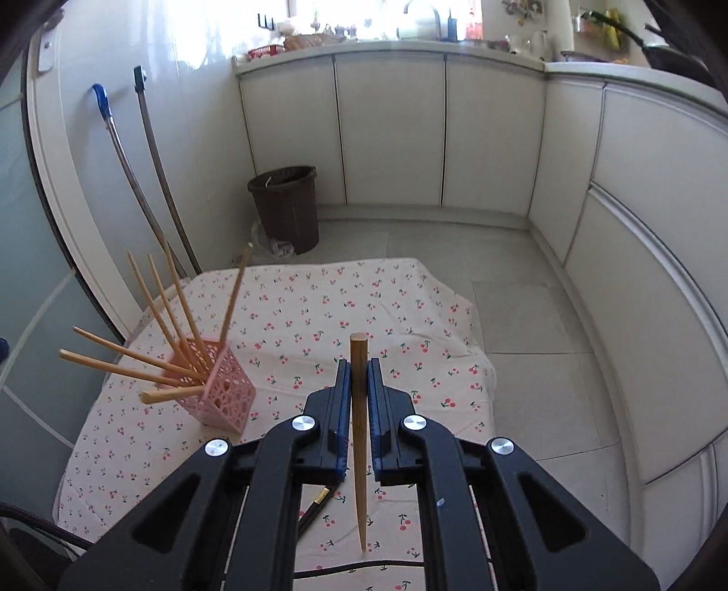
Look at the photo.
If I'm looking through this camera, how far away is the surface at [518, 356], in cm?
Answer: About 65.1cm
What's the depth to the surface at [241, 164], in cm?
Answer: About 99.4cm
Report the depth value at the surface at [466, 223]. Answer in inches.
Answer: About 45.7in
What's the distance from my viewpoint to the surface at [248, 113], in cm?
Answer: About 91.4cm
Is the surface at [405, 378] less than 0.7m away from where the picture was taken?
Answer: Yes
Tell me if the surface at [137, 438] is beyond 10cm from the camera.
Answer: Yes
